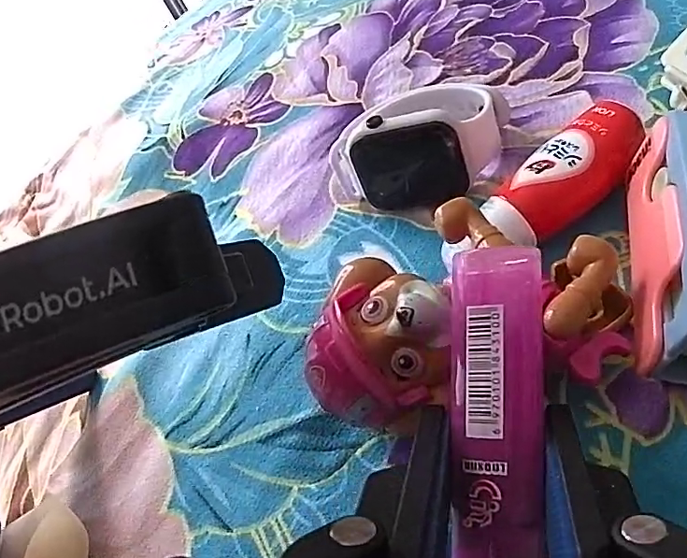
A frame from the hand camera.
sensor-to-red tube at (571, 180) distance - 15.2 cm
the white smartwatch at (422, 148) observed depth - 17.9 cm
Euclidean the pink toy pup at (389, 344)–the purple lighter at (496, 372) - 2.7 cm
more distant: the spot at (255, 407) or the spot at (655, 267) - The spot at (255, 407)
spatial distance the white smartwatch at (422, 148) to the spot at (51, 174) - 28.0 cm
depth of the pink toy pup at (389, 344) - 12.4 cm
camera depth of the purple lighter at (496, 372) - 10.6 cm
depth reading for the spot at (371, 0) - 31.7 cm
